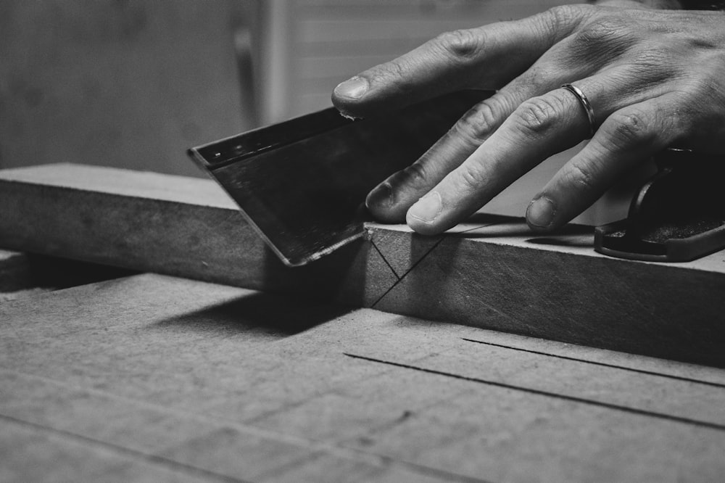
Q1. 100 cm — is the point at 607,38 closer than that to the camera? (Y/N)
A1. Y

Q2. 20 cm — is the silver ring at 583,105 closer than that to the camera? (Y/N)
A2. N

Q3. 70 cm — is the hand saw at 323,171 closer than that to the camera? (Y/N)
A3. Y

